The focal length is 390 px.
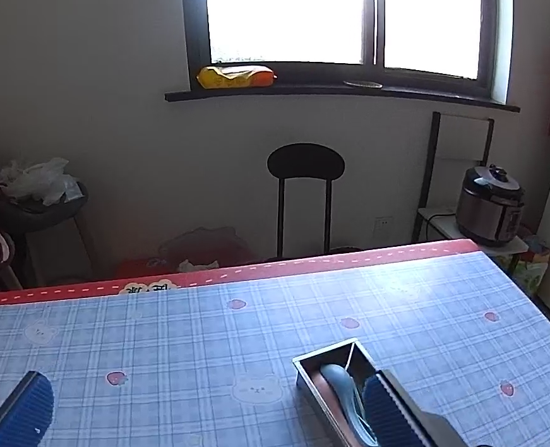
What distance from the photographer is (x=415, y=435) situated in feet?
0.26

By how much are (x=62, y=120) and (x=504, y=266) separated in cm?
191.0

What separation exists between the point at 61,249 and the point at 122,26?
2.660 feet

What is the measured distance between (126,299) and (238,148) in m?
0.83

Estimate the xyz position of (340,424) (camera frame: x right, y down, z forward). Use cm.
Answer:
(8.3, 22.7, 40.4)

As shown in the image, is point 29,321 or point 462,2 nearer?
point 29,321

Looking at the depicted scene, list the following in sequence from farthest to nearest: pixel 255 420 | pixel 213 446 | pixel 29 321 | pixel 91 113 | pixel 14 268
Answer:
1. pixel 91 113
2. pixel 14 268
3. pixel 29 321
4. pixel 255 420
5. pixel 213 446

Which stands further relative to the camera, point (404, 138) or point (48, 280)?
point (404, 138)

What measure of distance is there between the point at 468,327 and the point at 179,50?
1.11m

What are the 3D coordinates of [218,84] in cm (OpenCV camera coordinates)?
(-17.0, -45.9, 121.7)

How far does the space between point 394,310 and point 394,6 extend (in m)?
1.33

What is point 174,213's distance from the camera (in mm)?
1372

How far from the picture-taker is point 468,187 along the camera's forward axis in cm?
139.3

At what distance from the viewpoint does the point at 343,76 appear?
1.45 m

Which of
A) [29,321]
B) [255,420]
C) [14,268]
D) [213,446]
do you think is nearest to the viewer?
[213,446]

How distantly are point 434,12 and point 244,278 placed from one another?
1.50m

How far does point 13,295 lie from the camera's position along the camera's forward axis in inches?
23.43

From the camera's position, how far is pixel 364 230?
166.3 cm

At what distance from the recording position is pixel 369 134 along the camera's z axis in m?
1.46

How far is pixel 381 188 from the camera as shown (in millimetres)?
1588

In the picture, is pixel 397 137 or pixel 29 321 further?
pixel 397 137

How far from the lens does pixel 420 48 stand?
150.9 cm

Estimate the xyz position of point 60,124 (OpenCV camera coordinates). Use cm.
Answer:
(-68.9, -35.0, 112.6)
